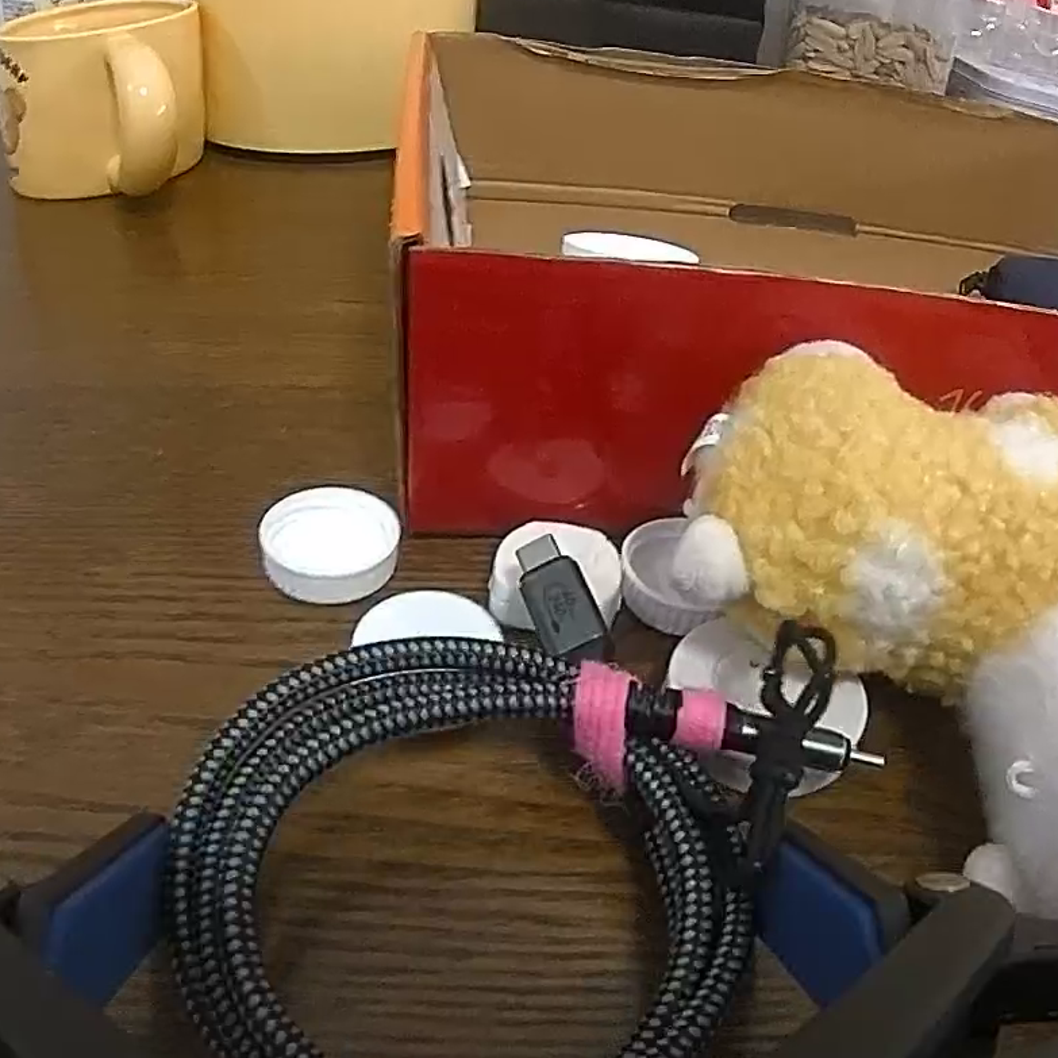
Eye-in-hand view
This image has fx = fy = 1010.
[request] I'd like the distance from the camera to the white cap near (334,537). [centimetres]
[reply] Somewhere near 21.3 cm.
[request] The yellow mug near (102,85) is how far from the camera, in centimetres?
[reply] Depth: 35.6 cm.
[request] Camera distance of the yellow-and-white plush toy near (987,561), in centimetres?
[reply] Roughly 16.0 cm from the viewpoint.
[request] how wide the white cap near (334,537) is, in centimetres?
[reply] 2.9 cm wide.
